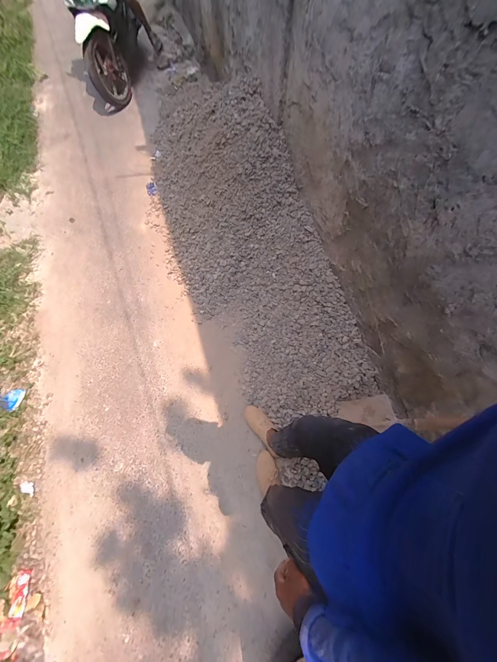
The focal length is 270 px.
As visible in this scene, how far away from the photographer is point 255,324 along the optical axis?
1581 mm

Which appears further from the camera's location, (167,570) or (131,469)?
(131,469)

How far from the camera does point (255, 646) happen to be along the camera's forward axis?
105.3 centimetres

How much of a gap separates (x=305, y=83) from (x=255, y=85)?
0.721 metres

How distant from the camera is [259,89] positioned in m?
1.711

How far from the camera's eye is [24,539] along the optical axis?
4.036 ft

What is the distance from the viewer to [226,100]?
190.3 cm

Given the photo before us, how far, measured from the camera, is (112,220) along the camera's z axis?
6.937ft

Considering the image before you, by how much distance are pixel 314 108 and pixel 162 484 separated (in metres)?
1.833

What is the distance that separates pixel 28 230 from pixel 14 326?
2.900 feet

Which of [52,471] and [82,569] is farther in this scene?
[52,471]

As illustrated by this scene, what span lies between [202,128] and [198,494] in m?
2.432

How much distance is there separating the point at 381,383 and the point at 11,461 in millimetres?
1847

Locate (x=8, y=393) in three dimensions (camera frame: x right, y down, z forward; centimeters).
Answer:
(-132.6, 34.8, 151.2)

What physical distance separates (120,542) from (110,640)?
1.102ft

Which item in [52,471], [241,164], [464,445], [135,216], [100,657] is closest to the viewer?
[464,445]

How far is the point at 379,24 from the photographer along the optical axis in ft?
2.601

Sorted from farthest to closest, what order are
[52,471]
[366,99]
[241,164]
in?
1. [241,164]
2. [52,471]
3. [366,99]

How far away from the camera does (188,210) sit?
1965 mm

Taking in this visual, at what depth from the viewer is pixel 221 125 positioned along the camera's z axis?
1.841 m

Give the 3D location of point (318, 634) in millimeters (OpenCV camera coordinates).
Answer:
(108, 466, 420)

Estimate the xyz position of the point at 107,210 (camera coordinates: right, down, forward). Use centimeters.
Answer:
(-111.6, -95.7, 217.2)

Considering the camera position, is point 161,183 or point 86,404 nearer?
point 86,404
